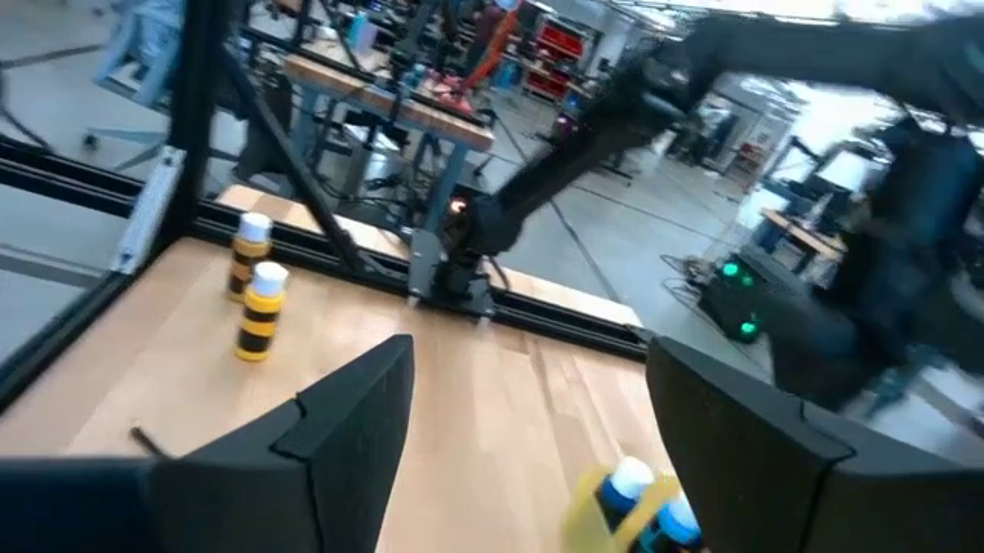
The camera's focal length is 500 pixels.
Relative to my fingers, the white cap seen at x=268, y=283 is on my left.
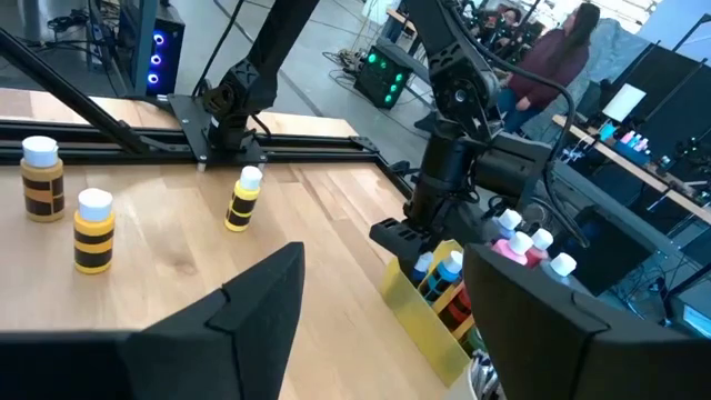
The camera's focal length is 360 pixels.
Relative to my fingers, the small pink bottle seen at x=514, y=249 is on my right.
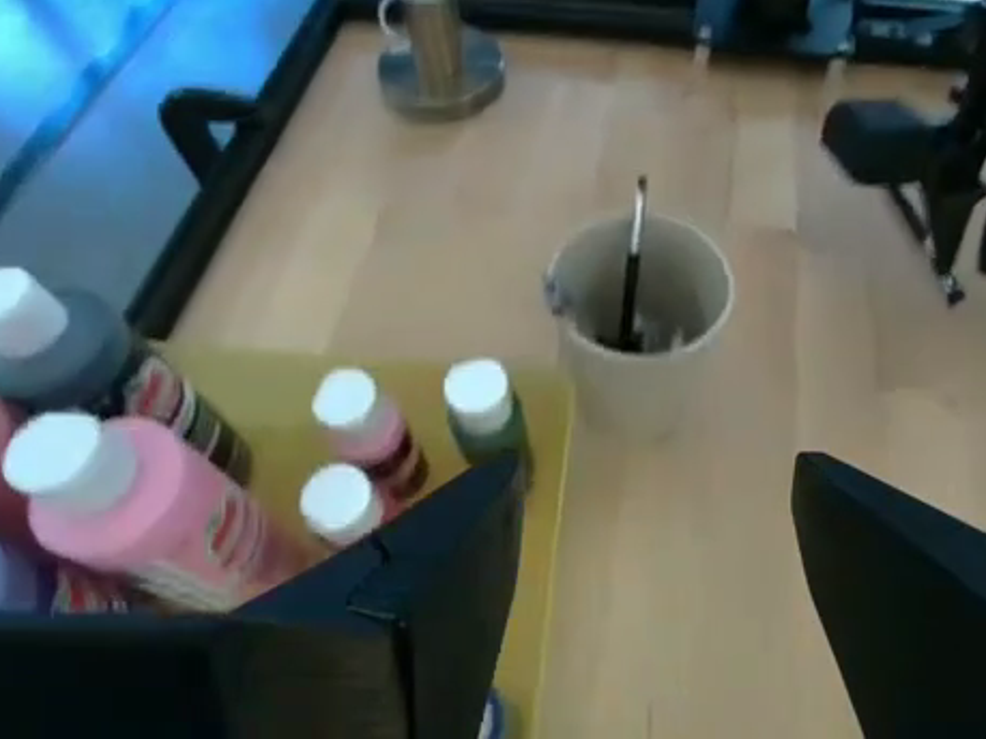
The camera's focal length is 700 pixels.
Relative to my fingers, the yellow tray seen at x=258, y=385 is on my left.
